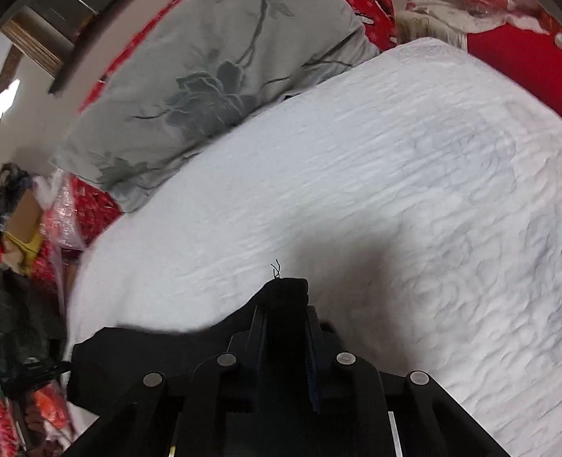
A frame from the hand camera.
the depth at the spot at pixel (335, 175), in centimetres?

The range from the camera to the spot at pixel (335, 175) is 22.2 centimetres.

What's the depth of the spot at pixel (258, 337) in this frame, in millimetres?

The spot at pixel (258, 337) is at a depth of 90 millimetres.

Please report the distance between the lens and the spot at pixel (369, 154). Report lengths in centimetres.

The distance from the camera to the spot at pixel (369, 154) is 21.1 centimetres.

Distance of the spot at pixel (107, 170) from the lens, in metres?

The spot at pixel (107, 170) sits 0.411 metres from the camera.

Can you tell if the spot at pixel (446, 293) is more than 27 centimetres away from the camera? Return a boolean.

False

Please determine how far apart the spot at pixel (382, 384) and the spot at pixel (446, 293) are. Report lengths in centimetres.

The distance separating the spot at pixel (382, 384) and the spot at pixel (446, 293) is roughly 9.4 centimetres.

